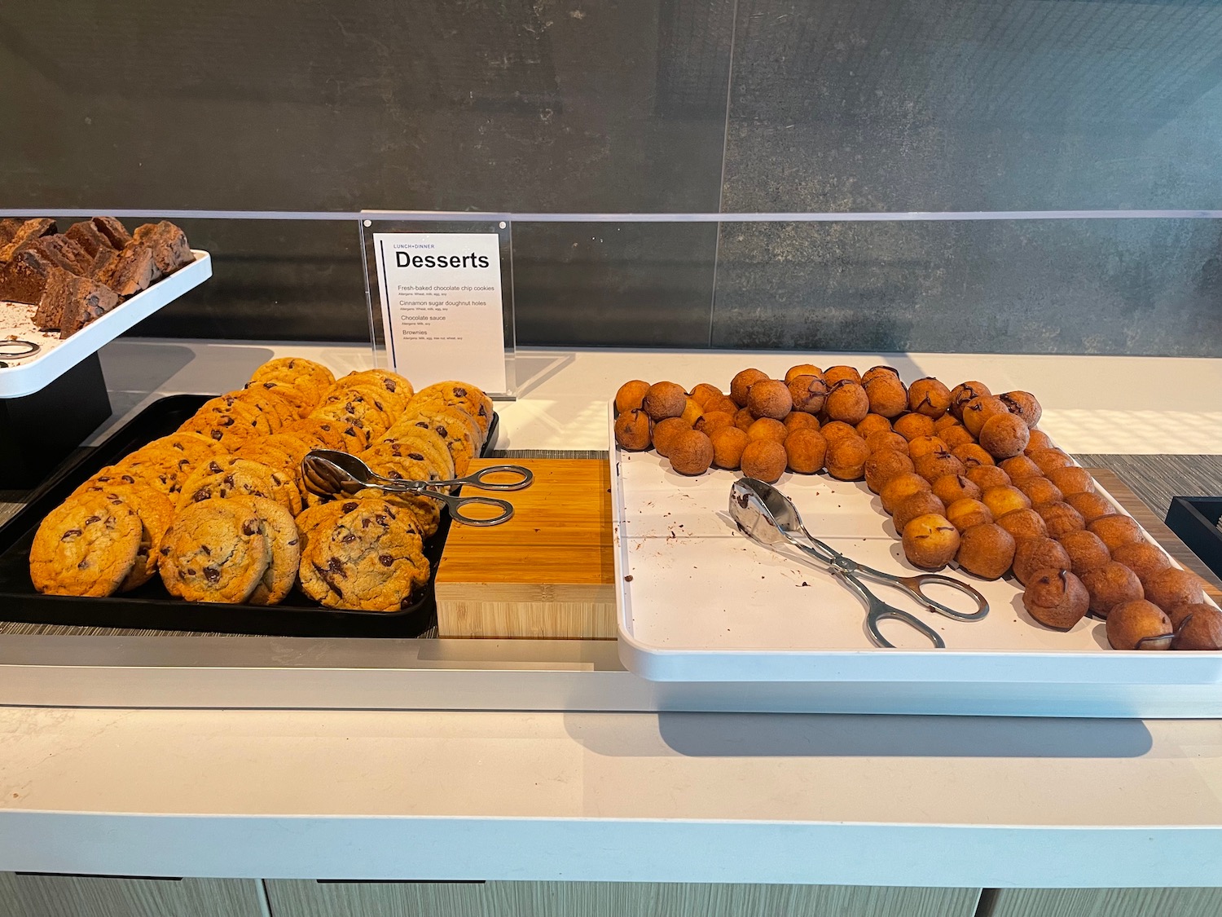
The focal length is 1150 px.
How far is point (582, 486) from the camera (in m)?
0.78
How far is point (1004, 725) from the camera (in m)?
0.68
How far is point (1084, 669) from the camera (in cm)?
60.2
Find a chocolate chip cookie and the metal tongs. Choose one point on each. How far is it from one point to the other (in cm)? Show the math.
Chocolate chip cookie: pixel (366, 560), depth ≈ 70.2 cm
Metal tongs: pixel (791, 530), depth ≈ 72.6 cm
Difference in the image plane ≈ 26.4 cm
Depth difference = 72.6 - 70.2 = 2.4 cm
Straight-line distance = √(difference in the image plane² + depth difference²) = √(26.4² + 2.4²) = 26.5 cm
